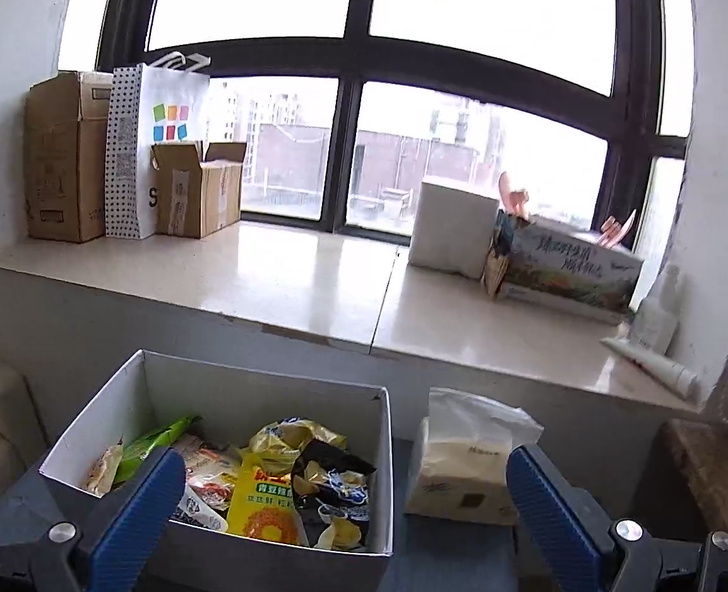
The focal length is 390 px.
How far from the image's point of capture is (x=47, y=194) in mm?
659

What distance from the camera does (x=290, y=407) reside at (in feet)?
1.337

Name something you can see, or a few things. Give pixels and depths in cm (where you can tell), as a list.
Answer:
- tissue pack (466, 469): 36.1 cm
- crumpled yellow bag (296, 438)
- black chip bag (334, 482): 29.2 cm
- yellow pouch (264, 510): 28.6 cm

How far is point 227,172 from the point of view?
2.820 ft

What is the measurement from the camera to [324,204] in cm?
98.6

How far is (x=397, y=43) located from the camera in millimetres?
802

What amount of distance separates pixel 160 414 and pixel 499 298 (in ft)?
2.005

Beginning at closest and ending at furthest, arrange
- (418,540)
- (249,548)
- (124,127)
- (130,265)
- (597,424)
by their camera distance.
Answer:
(249,548)
(418,540)
(597,424)
(130,265)
(124,127)

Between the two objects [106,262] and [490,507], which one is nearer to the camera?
[490,507]

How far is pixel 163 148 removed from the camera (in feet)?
2.356

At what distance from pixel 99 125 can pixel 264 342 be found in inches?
25.52

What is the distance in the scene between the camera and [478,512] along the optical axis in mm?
367

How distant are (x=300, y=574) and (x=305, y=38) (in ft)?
3.469

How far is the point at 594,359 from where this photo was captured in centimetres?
53.9

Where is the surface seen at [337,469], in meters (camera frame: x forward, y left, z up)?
(0.319, 0.023, -0.152)

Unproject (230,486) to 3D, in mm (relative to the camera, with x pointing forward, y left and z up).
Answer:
(309, 121, -172)

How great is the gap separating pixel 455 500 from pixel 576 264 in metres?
0.533

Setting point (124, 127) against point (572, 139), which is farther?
point (572, 139)
